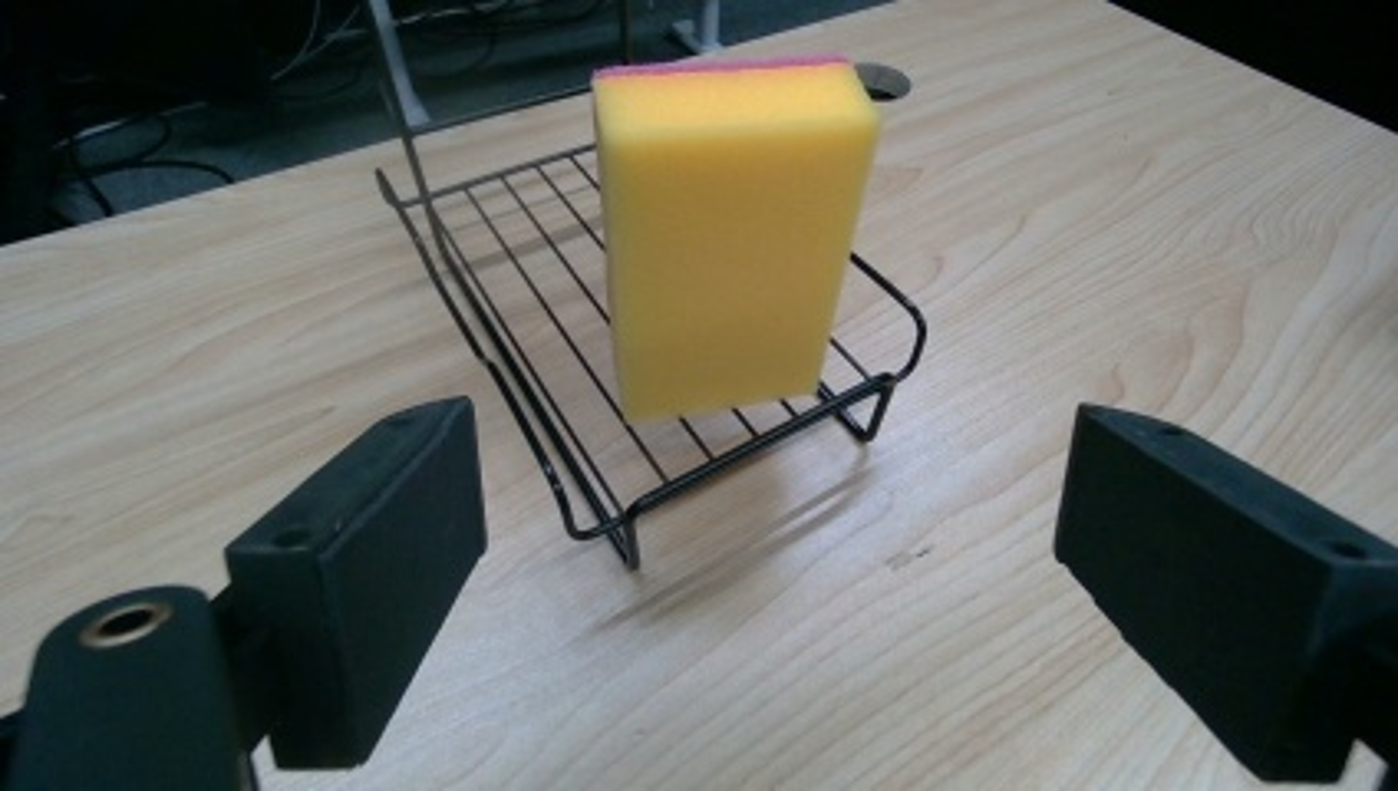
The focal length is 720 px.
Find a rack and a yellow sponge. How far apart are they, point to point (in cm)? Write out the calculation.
Rack: pixel (502, 229), depth ≈ 36.1 cm
Yellow sponge: pixel (736, 140), depth ≈ 17.3 cm
Gap across the image ≈ 11.1 cm
Depth gap = 36.1 - 17.3 = 18.8 cm
Straight-line distance = √(gap across the image² + depth gap²) = √(11.1² + 18.8²) = 21.8 cm
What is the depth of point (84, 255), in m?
0.339
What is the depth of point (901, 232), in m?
0.372
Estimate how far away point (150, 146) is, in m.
1.579
